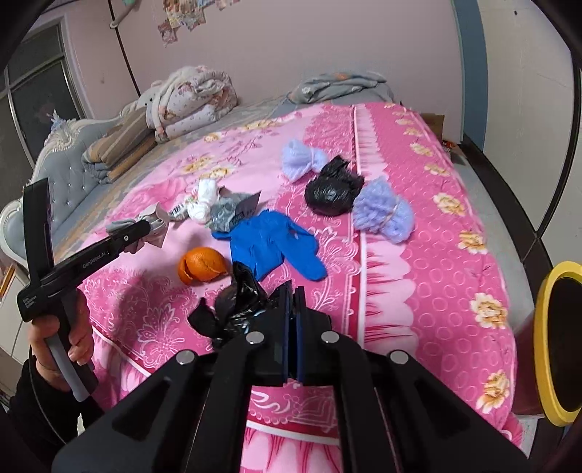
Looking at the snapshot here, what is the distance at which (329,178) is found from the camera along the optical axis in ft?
0.90

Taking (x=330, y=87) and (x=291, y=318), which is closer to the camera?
(x=291, y=318)

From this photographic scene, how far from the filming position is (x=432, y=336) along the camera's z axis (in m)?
0.14

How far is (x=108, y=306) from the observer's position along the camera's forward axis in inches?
9.62

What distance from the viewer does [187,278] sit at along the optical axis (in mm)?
236

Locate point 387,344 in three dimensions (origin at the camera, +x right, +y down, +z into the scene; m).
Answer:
(0.074, 0.084, 0.151)

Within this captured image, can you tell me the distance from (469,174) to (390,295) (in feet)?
5.12

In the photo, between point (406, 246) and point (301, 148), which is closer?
point (406, 246)

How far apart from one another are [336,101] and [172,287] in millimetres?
1084

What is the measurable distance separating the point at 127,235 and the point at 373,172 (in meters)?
0.35

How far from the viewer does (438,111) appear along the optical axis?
120.8 cm

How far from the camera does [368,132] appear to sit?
1.501 ft

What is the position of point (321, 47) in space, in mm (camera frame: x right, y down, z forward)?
(202, -1332, 1146)

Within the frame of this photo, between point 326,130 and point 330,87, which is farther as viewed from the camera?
point 330,87

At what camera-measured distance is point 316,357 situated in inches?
2.80

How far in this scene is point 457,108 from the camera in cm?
111.7

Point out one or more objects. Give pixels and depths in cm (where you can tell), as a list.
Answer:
- orange peel (202, 265): 23.3 cm
- yellow-rimmed bin (558, 342)
- blue glove (273, 247): 24.0 cm
- crumpled black plastic bag (233, 309): 13.9 cm

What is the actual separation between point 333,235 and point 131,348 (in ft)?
0.90
